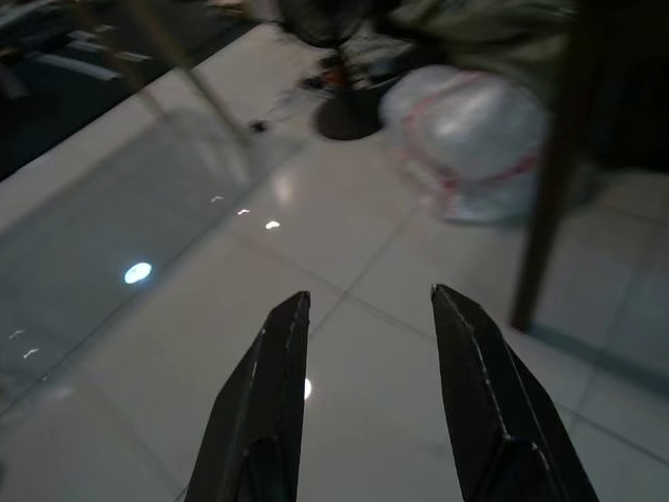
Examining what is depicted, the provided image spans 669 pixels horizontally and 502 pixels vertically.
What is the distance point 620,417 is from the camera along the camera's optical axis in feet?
2.70

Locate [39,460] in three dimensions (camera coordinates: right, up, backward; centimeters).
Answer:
(-65.0, -46.2, -96.3)

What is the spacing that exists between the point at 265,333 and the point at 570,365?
960 mm

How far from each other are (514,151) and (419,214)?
0.960ft

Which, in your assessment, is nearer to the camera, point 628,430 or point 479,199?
point 628,430

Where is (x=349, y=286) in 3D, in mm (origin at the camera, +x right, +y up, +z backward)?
(39, -88, -1089)

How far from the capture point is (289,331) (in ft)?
0.29

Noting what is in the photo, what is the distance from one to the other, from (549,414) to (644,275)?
110.9 centimetres

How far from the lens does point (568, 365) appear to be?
0.88 meters

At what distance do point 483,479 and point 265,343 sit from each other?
0.05 meters

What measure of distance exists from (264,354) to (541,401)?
0.168 feet

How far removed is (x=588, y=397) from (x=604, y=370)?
6.8cm

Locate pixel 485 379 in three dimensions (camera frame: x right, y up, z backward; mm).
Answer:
(27, -23, -77)

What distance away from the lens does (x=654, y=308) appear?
91.7 centimetres

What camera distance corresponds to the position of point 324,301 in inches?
42.28

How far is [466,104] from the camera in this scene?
1.08 metres

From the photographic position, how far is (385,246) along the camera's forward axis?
1.16m

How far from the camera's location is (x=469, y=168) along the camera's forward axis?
107.9 cm

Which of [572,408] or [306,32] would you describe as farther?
[306,32]

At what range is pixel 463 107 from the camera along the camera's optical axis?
1076 millimetres
